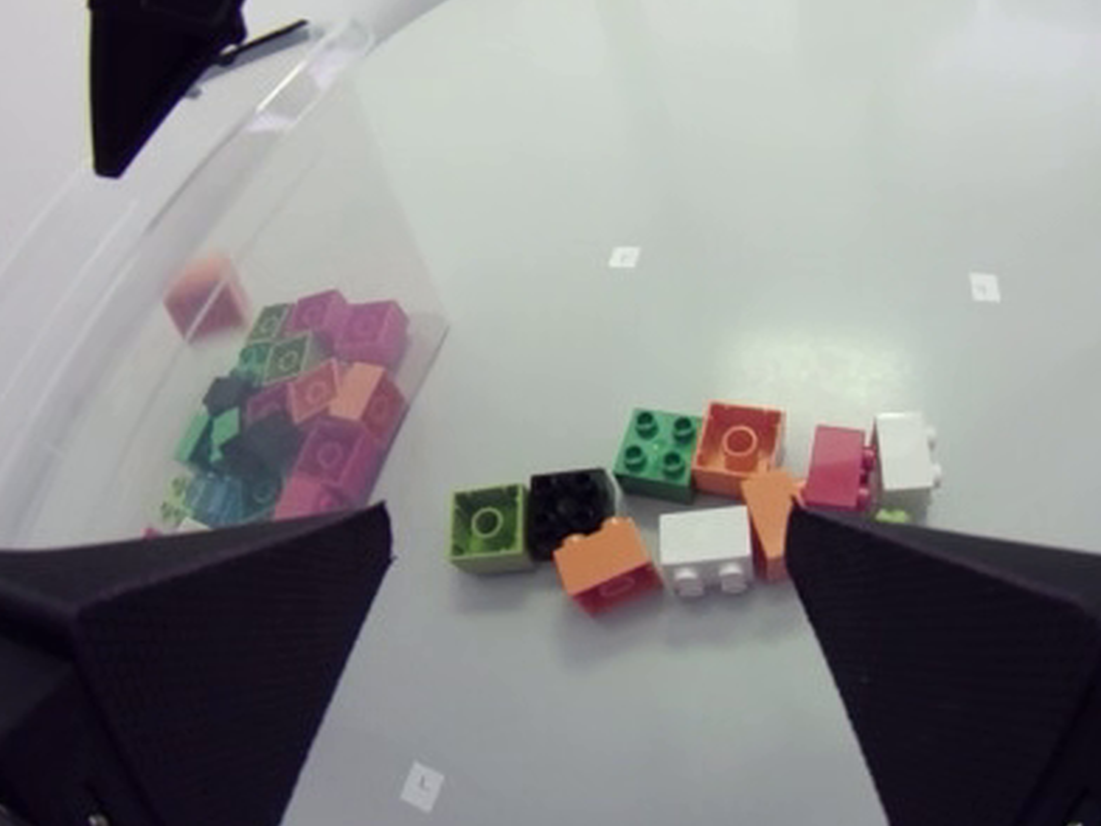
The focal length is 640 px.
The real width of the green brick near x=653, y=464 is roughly 28 mm.
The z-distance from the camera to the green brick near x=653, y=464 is 248 mm.
